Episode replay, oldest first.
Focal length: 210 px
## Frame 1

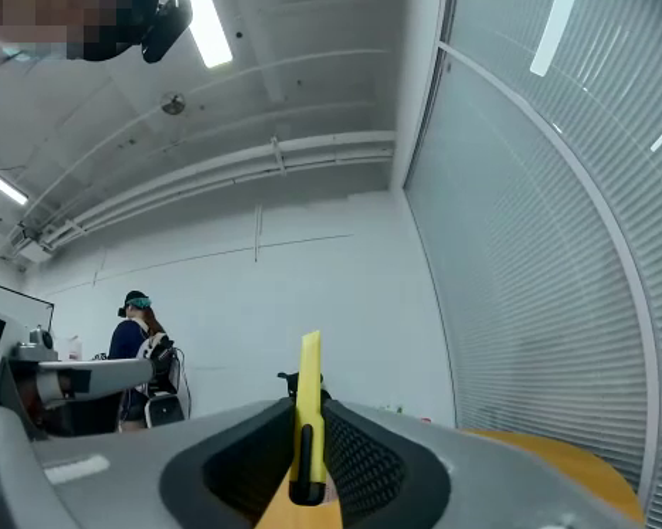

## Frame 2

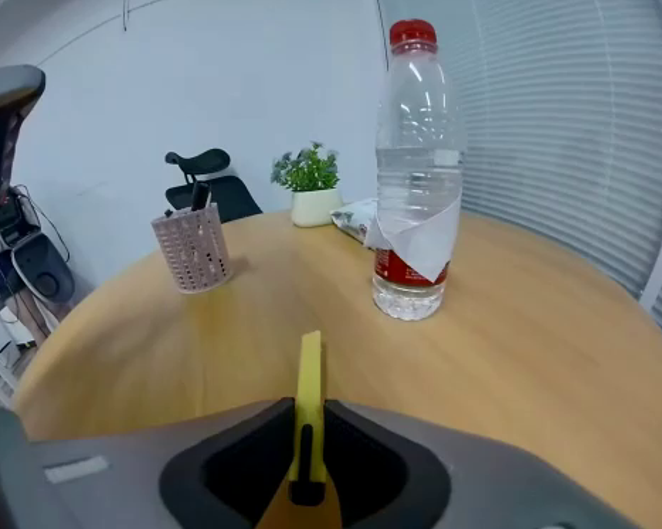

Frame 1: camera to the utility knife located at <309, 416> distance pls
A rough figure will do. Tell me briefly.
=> 9 centimetres.
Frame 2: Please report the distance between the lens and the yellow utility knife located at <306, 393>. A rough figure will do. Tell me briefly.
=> 10 centimetres from the camera.
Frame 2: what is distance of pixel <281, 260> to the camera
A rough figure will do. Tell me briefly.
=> Somewhere near 31 centimetres.
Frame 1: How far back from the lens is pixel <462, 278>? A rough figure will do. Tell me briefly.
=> Approximately 103 centimetres.
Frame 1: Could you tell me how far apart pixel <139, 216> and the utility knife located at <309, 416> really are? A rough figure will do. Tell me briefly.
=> I'd say 335 centimetres.
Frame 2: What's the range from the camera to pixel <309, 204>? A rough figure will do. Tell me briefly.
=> Estimated at 46 centimetres.
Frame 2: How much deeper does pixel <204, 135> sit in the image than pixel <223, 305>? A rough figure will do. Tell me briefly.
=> 77 centimetres, approximately.
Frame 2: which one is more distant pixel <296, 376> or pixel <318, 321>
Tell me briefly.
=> Pixel <318, 321>, by depth.
